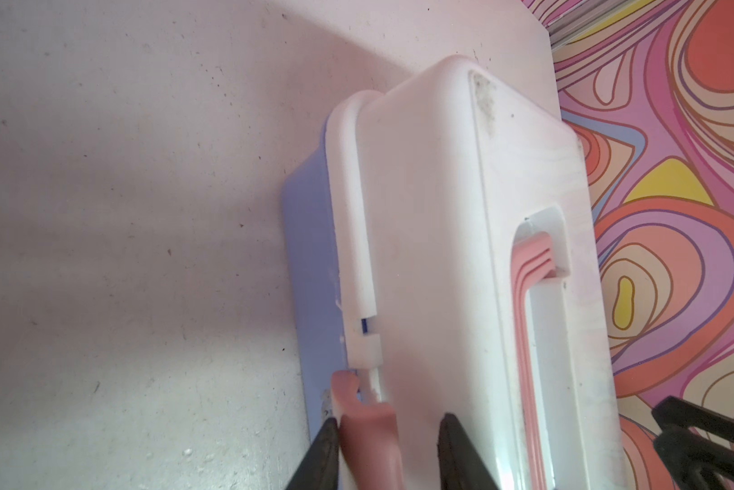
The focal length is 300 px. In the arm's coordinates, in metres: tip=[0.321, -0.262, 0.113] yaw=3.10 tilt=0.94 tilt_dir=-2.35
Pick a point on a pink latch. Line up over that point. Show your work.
Pink latch: at (369, 437)
Where the gripper would land: (386, 438)
Offset right in the picture ≈ -0.009 m
Offset up in the picture ≈ 0.003 m
Picture right, in the arm's axes = (cos(yaw), sin(yaw)) = (cos(3.10), sin(3.10)) = (-0.999, 0.042)
Picture up, in the arm's axes = (-sin(yaw), cos(yaw)) = (-0.042, -0.999)
Move = offset right * picture right + offset up * picture up = -0.009 * (-0.999, 0.042) + 0.003 * (-0.042, -0.999) = (0.009, -0.003) m
Target = tip + move = (0.321, -0.262) + (0.009, -0.003) = (0.330, -0.265) m
Length of the move = sqrt(0.009^2 + (-0.003)^2) = 0.009 m
Lined up to begin with (within 0.02 m)? 0.009 < 0.02, so yes
